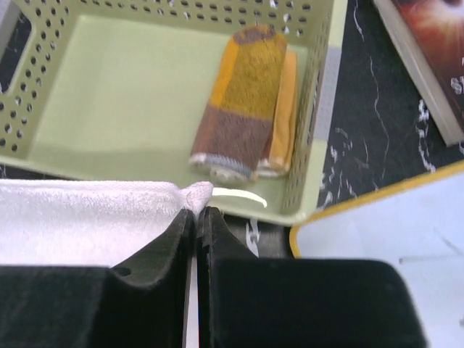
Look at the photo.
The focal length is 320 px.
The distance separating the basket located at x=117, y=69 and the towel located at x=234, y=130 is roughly 17.0 centimeters.
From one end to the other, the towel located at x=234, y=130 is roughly 13.4 centimeters.
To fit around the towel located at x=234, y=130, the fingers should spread 5.7 centimeters.
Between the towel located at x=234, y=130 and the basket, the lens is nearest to the towel.
